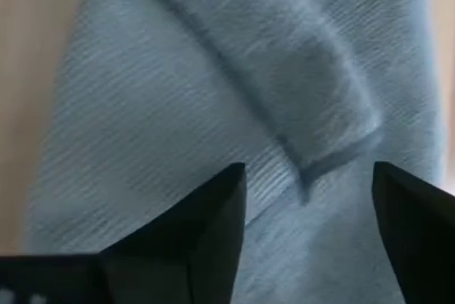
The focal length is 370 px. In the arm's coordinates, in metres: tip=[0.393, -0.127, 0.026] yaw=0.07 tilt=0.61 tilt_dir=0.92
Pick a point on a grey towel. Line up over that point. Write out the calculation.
Grey towel: at (251, 60)
Spot straight below the gripper: (275, 172)
Gap right in the picture ≈ -0.010 m
Gap up in the picture ≈ 0.039 m
Picture right, in the arm's axes = (cos(yaw), sin(yaw)) = (cos(0.07), sin(0.07)) = (0.998, 0.070)
Picture up, in the arm's axes = (-sin(yaw), cos(yaw)) = (-0.070, 0.998)
Move = gap right × picture right + gap up × picture up = -0.010 × (0.998, 0.070) + 0.039 × (-0.070, 0.998) = (-0.013, 0.038) m
Target = tip + move = (0.393, -0.127) + (-0.013, 0.038) = (0.380, -0.089) m
Distance to move = √((-0.013)² + 0.038²) = 0.040 m
Lined up already (within 0.02 m)? 0.040 ≥ 0.02, so no
